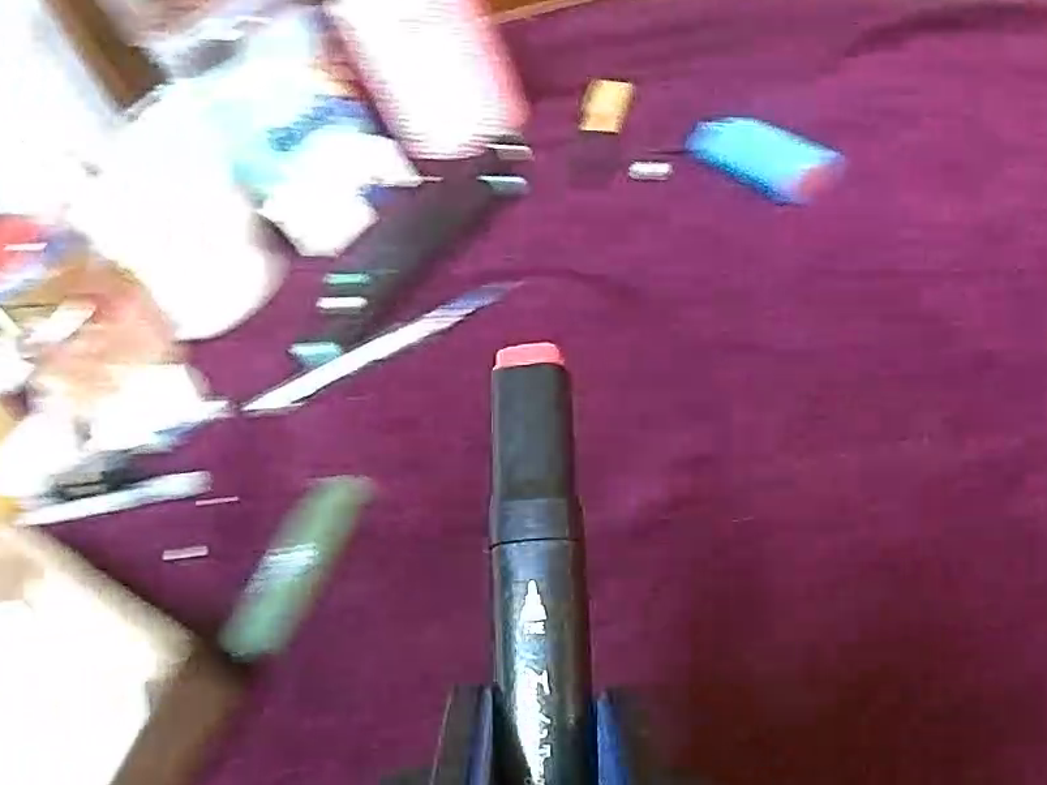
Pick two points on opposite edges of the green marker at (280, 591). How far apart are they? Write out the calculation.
Actual size: about 8.6 cm
Endpoints: (239, 664), (348, 476)
Size in the image = sqrt((348 - 239)^2 + (664 - 476)^2) = 217 px
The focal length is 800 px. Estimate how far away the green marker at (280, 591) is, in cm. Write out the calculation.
Depth = focal length * actual size / size in the image = 800 * 8.6 / 217 = 31.7 cm
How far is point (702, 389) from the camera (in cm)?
29.6
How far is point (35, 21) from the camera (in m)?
1.37
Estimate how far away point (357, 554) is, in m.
0.30
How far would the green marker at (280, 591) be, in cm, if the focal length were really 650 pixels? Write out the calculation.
Depth = focal length * actual size / size in the image = 650 * 8.6 / 217 = 25.8 cm
